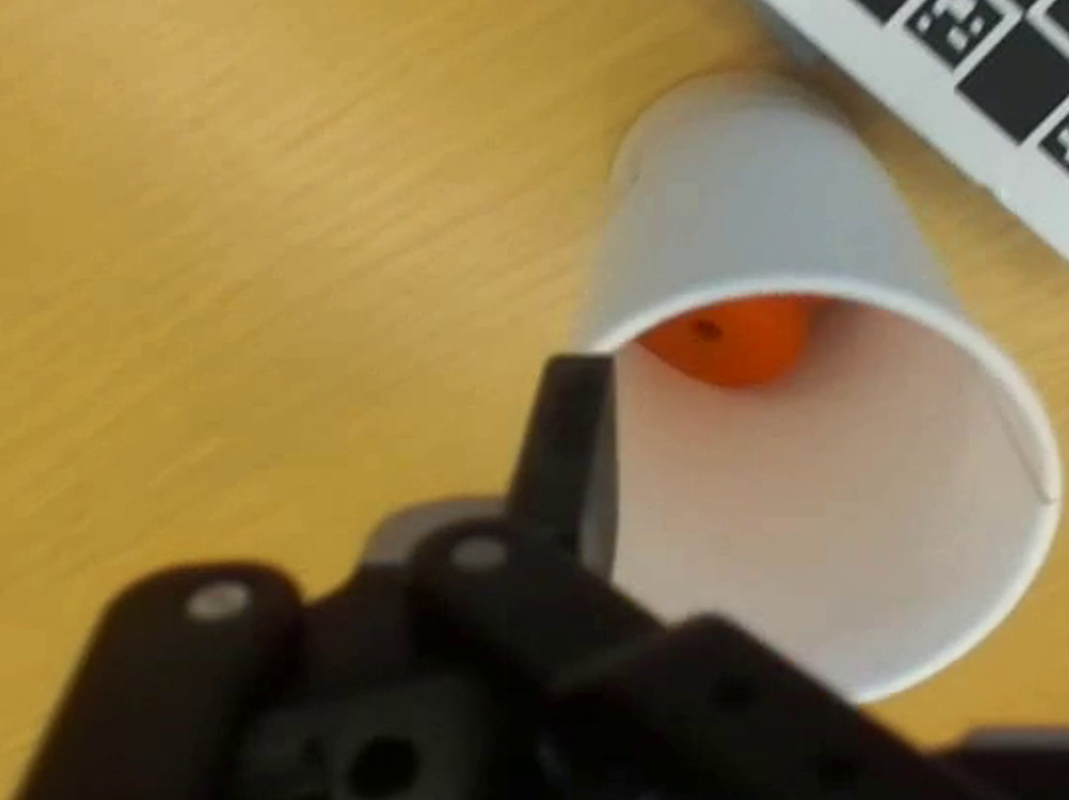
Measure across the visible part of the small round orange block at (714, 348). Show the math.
Actual size ~ 3.5 cm
Endpoints: (654, 357), (809, 335)
Size in the image = sqrt((809 - 654)**2 + (357 - 335)**2) = 157 px
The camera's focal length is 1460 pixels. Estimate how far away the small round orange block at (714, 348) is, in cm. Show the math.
Distance = focal length * actual size / size in the image = 1460 * 3.5 / 157 = 32.5 cm
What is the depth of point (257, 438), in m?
0.353
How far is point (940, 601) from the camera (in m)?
0.253
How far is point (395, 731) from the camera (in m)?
0.112
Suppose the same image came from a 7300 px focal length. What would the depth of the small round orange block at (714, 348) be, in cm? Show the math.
Distance = focal length * actual size / size in the image = 7300 * 3.5 / 157 = 162.7 cm
